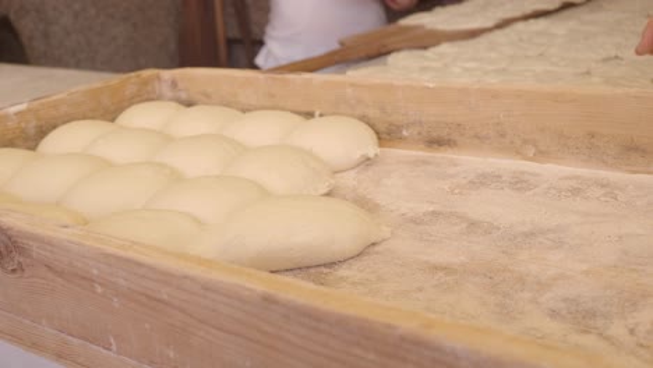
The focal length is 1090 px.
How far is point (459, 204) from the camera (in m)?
0.943
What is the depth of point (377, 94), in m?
1.079
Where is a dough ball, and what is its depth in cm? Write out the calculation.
Location: (290, 233)
Edge pixels: (197, 241), (387, 229)
Span in the image = √((387 − 197)² + (241 − 229)²) = 190 px
True span ≈ 15.0 cm
Depth = focal length × true span ÷ span in the image = 1090 × 15.0 ÷ 190 = 86.1 cm
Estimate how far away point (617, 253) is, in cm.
84.1
